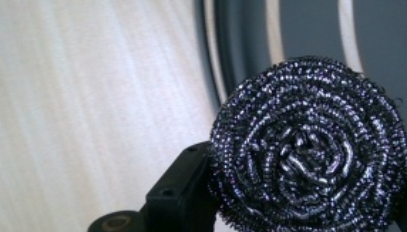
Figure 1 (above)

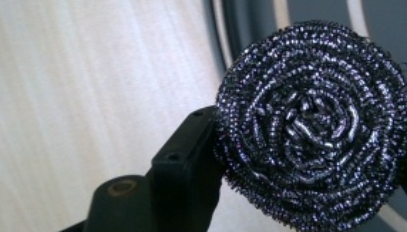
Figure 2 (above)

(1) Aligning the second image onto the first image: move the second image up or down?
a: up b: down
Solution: b
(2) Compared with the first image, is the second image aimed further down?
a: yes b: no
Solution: a
